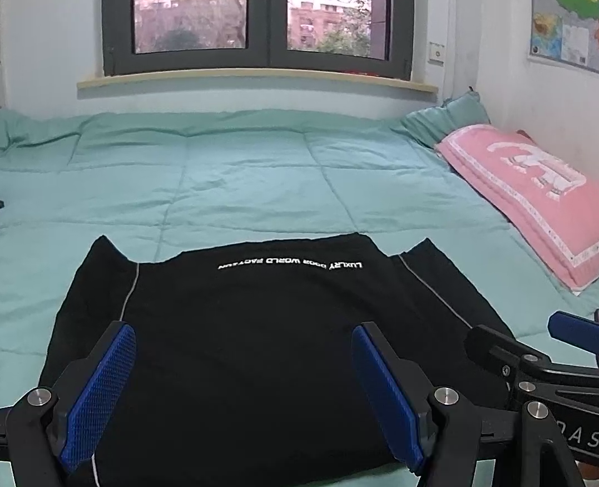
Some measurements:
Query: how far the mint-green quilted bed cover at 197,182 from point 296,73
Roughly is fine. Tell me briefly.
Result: Roughly 59 cm.
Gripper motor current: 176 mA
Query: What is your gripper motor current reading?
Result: 176 mA
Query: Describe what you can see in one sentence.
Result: A black garment with white lettering is spread out on a bed with a mint-green quilted cover, with a pink pillow on the right, a window behind, and gripper fingers with blue pads in the foreground.
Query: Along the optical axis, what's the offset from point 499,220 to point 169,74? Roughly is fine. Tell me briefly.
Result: Estimated 28 cm.
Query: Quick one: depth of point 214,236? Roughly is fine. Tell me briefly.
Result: Around 56 cm.
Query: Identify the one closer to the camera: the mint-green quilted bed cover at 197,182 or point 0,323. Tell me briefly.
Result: point 0,323
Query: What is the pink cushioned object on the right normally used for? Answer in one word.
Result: Sleeping
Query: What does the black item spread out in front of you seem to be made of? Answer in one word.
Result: Fabric
